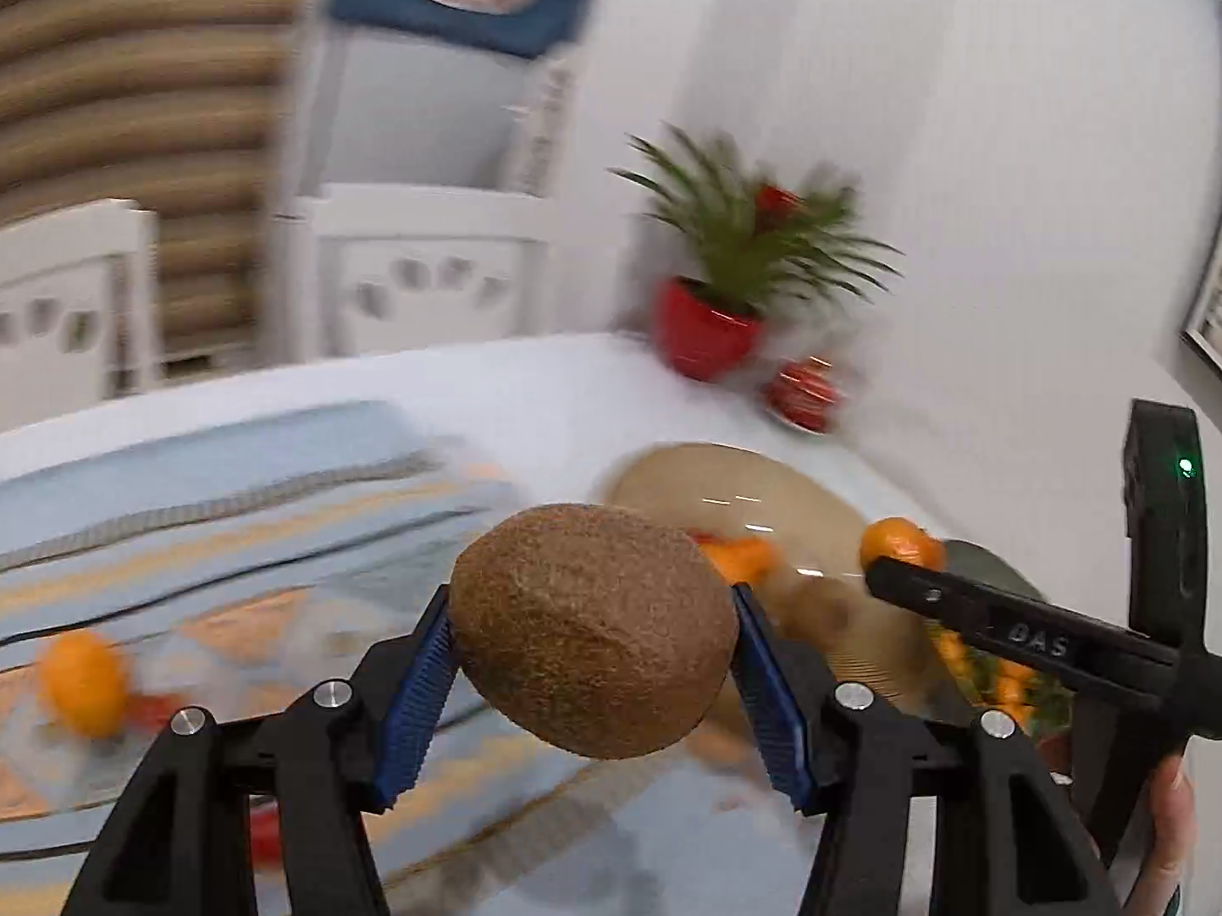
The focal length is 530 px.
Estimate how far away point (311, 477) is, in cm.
34.5
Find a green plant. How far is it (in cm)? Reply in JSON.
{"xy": [766, 244], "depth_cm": 57.8}
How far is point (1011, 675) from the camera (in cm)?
35.7
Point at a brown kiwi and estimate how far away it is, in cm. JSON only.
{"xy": [592, 618], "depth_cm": 8.8}
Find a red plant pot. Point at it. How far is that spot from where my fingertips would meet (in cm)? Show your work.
Where the fingertips would meet: pixel (588, 601), depth ≈ 13.1 cm
Red plant pot: pixel (700, 339), depth ≈ 66.3 cm
Ahead = object depth − fingertip depth = 66.3 − 13.1 = 53.2 cm
Right of the fingertips ≈ 14.6 cm
Down from the fingertips ≈ -19.8 cm
Distance = √(ahead² + right² + down²) = √(53.2² + 14.6² + (-19.8)²) = 58.6 cm
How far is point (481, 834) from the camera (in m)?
0.198
